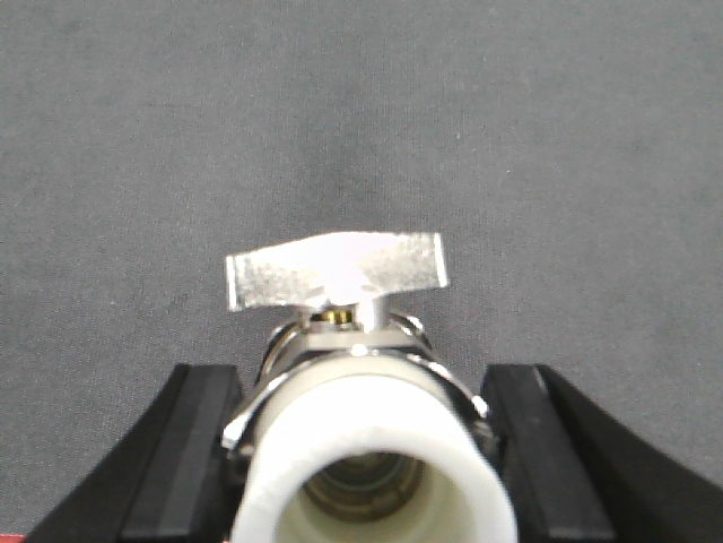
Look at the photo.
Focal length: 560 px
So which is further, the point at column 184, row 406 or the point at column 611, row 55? The point at column 611, row 55
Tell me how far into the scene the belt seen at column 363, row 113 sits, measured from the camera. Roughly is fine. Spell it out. Four hundred forty-nine millimetres
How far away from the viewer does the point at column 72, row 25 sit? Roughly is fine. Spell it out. Four hundred eighty-five millimetres
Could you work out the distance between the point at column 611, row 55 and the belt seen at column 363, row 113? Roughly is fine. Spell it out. Two hundred twenty-one millimetres
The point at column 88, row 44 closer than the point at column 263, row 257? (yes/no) No
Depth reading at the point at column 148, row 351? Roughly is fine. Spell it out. Three hundred fifty-four millimetres
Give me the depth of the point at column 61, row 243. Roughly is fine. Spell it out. Three hundred eighty-six millimetres
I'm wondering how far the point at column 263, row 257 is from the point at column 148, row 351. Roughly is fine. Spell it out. Two hundred sixty-one millimetres
